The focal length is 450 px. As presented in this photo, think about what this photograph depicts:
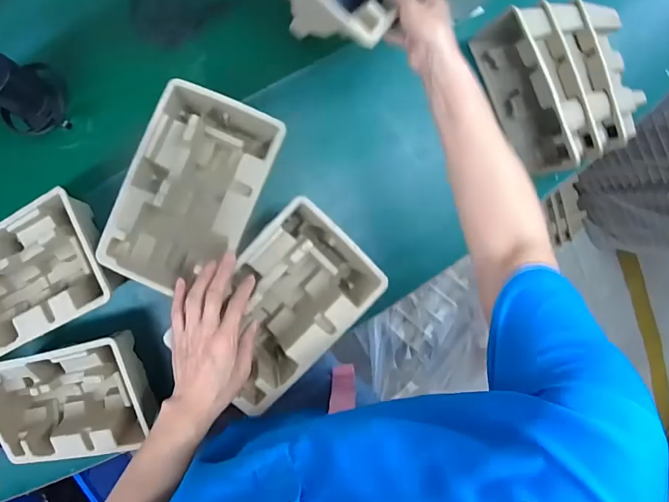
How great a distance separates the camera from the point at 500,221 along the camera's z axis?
14.57 inches

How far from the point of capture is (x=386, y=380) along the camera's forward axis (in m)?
1.048

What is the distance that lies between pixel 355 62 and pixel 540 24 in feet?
0.879

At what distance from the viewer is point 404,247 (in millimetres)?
645

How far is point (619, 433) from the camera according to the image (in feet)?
0.584

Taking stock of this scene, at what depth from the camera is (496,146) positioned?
0.380 meters

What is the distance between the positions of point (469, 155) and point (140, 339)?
1.560 feet

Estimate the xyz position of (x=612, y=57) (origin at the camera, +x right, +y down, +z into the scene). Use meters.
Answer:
(0.456, -0.293, 0.576)

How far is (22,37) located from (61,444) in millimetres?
588

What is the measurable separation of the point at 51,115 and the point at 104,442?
1.392 feet

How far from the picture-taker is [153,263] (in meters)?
0.525

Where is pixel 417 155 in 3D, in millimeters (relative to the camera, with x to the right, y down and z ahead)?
(119, -132, 621)

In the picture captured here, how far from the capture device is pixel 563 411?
0.205 meters

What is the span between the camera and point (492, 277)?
0.365 metres

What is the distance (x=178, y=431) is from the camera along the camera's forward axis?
39.1 centimetres

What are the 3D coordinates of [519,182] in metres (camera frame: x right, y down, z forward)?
(0.163, -0.057, 0.371)
